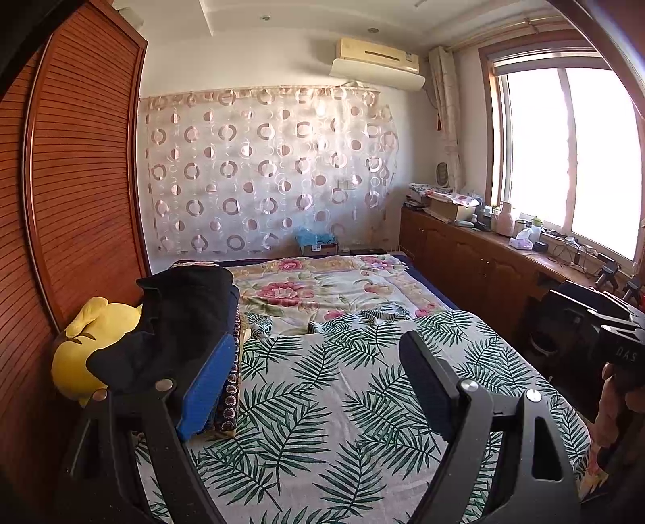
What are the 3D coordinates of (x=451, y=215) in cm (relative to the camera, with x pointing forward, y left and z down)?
(159.1, -97.6, -40.1)

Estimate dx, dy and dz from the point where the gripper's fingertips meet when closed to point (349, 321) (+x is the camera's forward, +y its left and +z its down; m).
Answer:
(0.783, -0.123, 0.153)

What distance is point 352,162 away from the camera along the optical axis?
1932 millimetres

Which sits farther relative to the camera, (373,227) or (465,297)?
(373,227)

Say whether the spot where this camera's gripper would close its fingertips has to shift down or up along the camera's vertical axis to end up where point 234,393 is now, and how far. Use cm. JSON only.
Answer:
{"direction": "down", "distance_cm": 11.6}

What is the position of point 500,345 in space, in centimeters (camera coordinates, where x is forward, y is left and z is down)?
(39.6, -37.7, 15.2)

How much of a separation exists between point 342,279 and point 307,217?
932mm

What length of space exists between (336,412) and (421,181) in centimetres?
228.0

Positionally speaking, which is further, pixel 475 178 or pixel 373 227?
pixel 373 227

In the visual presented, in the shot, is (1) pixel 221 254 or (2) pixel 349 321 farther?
(1) pixel 221 254

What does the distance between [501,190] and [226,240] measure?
227.0 cm

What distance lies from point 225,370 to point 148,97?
2.392 metres

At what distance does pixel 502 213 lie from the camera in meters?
1.356

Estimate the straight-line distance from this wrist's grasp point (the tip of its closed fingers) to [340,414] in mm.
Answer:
231

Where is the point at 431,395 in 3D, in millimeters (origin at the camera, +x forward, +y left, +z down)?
(75, -41, 44)

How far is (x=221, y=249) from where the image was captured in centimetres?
200.6

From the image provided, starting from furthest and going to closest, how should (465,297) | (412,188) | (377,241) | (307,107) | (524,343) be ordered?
(377,241) > (412,188) > (307,107) > (465,297) > (524,343)

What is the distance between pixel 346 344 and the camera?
0.438 meters

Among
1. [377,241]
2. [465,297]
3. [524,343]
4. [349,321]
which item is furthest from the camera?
[377,241]

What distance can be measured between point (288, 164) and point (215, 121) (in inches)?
28.12

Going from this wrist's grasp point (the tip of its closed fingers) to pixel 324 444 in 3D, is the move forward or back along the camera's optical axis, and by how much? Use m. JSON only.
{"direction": "forward", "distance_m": 0.121}

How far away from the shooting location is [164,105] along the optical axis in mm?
1425

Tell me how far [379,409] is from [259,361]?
8.16 inches

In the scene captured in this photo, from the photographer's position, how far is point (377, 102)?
5.754ft

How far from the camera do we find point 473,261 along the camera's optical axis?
139.9 cm

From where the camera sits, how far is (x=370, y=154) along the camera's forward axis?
75.90 inches

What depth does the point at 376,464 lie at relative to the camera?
0.718 feet
